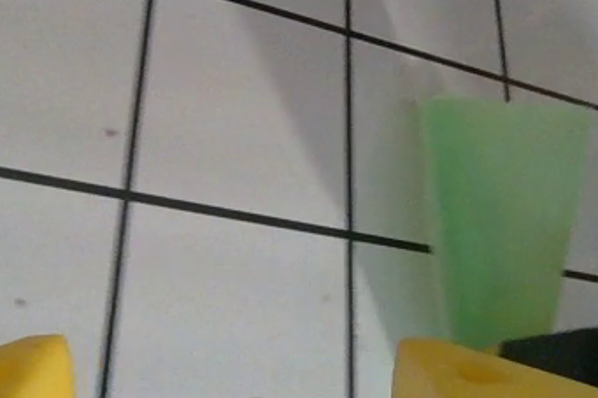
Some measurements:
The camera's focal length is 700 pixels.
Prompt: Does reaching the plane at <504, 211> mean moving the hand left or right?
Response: Right

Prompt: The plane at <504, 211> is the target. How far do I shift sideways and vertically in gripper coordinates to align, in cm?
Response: Right 12.7 cm / down 10.6 cm

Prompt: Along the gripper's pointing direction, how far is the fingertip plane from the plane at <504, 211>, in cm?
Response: 19.6 cm

